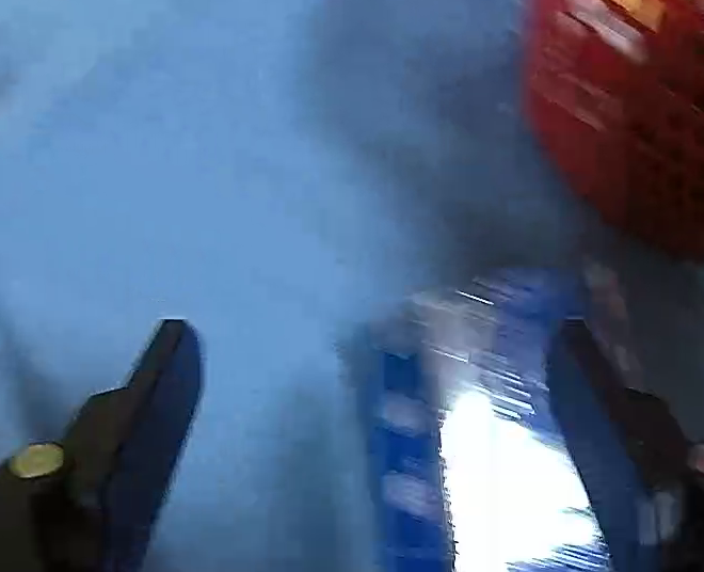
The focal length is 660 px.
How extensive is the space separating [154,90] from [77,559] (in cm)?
26.5

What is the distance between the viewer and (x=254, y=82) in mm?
296

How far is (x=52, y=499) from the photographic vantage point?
0.236 feet

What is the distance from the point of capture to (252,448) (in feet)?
0.669

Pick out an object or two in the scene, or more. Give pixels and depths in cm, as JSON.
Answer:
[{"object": "blue packet", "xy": [478, 467], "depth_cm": 15.3}]

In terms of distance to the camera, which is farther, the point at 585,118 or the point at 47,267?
the point at 47,267

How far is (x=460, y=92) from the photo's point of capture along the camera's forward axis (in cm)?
29.2

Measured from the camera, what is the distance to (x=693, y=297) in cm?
23.3

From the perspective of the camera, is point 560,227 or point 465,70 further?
point 465,70

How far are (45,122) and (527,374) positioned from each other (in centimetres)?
24.4

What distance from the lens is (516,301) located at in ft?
0.565

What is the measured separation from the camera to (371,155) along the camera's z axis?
271 mm

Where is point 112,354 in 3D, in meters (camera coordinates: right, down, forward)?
(-0.083, 0.026, 0.220)

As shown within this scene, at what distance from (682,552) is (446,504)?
3.43 inches

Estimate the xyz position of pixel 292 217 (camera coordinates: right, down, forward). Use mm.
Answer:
(-23, -26, 254)

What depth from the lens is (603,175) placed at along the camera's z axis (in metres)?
0.231
